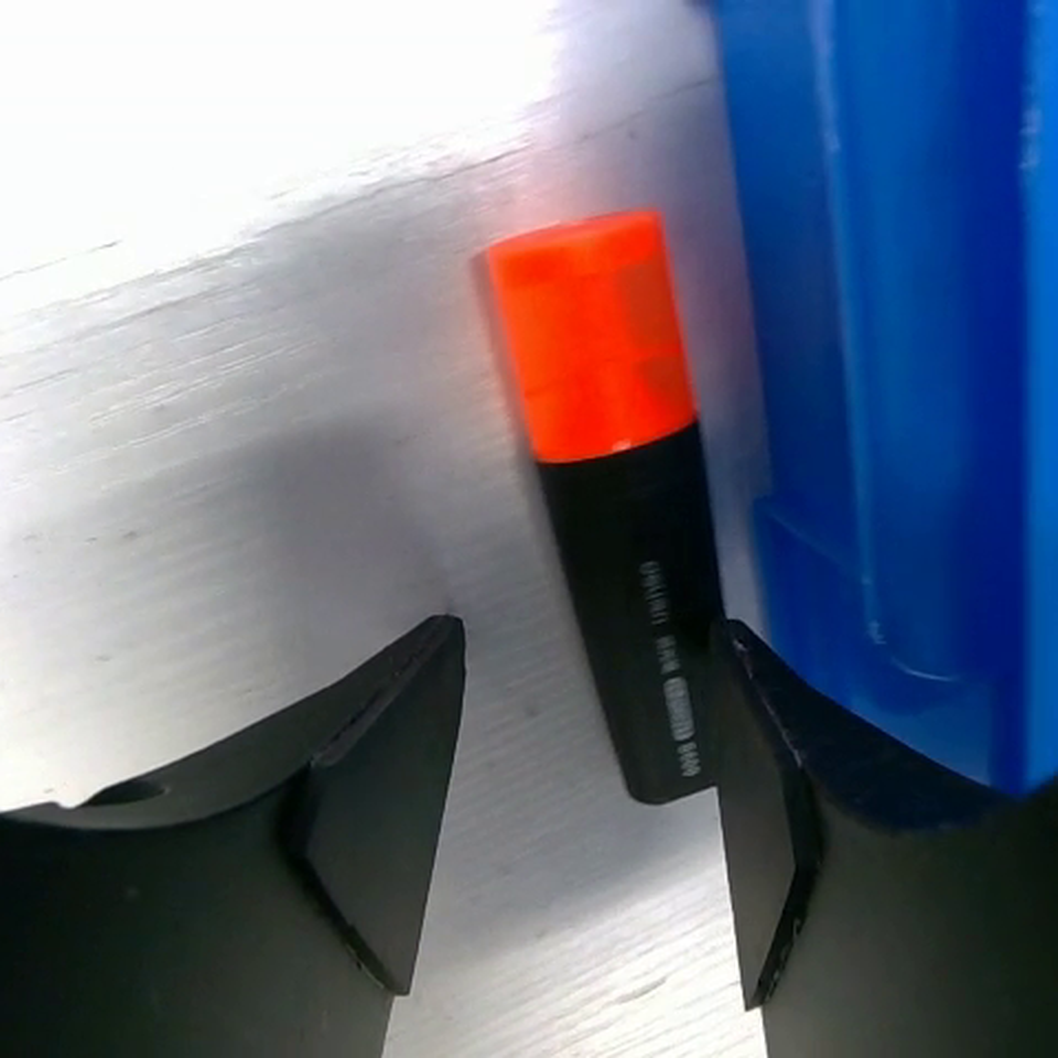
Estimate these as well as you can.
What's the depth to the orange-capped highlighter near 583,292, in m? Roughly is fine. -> Roughly 0.12 metres from the viewpoint.
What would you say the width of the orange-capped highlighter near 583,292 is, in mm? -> Probably around 25 millimetres.
